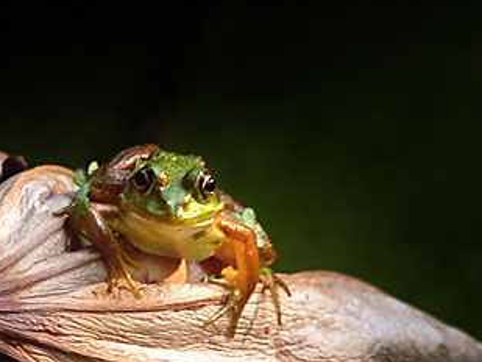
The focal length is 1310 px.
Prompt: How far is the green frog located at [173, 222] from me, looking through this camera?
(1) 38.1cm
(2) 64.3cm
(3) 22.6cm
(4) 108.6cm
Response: 3

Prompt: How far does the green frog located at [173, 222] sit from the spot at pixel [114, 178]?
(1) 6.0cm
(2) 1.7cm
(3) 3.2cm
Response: 2

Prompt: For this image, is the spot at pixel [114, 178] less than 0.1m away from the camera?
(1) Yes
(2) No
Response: 2

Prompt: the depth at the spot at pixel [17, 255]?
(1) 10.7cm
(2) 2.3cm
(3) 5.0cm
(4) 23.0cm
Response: 4

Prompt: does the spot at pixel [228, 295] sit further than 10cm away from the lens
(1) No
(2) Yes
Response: 2

